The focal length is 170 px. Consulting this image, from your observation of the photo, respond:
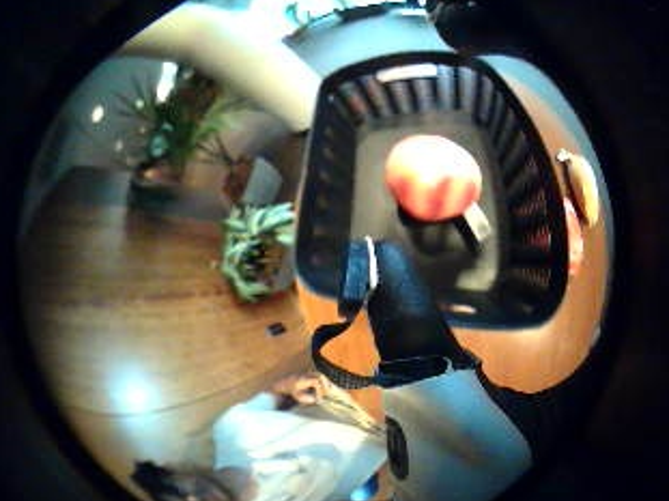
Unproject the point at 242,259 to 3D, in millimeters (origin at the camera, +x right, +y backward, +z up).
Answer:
(-578, -947, -61)

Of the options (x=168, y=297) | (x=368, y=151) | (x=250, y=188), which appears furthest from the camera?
(x=250, y=188)

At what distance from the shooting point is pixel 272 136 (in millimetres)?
2087

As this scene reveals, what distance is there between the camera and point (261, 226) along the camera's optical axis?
97.9 centimetres

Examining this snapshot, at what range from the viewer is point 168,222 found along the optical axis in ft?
3.810

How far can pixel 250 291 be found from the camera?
0.930 meters

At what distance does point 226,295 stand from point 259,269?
12.34 inches

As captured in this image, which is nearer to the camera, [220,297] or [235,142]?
[220,297]

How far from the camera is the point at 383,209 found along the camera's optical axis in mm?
321

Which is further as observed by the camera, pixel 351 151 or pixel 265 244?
pixel 265 244

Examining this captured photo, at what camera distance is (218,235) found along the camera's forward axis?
5.021 ft

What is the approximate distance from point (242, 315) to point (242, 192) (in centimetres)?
143.6

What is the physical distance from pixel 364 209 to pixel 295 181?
1.973 m

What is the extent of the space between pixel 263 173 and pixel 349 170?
6.123 ft

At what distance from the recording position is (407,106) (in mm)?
295

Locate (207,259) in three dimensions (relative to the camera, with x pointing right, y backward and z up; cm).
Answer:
(-107.2, -116.1, -9.0)

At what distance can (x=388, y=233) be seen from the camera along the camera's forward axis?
0.311 m

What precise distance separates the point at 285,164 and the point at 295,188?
508mm

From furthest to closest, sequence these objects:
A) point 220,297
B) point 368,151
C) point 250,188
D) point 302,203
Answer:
point 250,188
point 220,297
point 368,151
point 302,203

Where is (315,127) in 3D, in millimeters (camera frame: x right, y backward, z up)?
(-25, -256, 222)

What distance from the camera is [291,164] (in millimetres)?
2119

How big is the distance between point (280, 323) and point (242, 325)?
282 mm

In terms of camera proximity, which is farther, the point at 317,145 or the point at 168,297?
the point at 168,297
